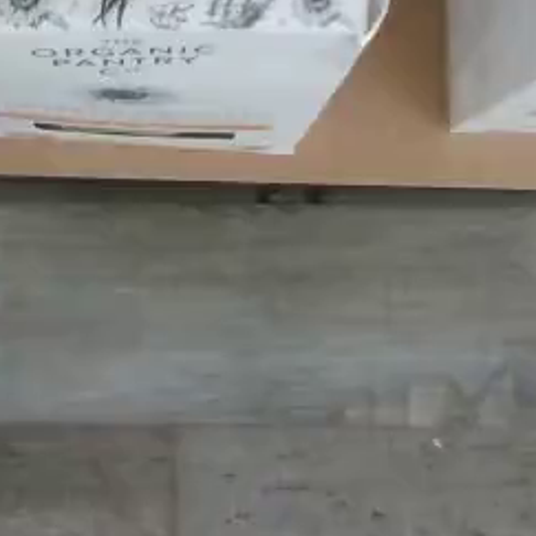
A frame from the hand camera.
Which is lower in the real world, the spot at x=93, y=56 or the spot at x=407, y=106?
spot at x=407, y=106
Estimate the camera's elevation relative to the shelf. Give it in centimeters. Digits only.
49.9
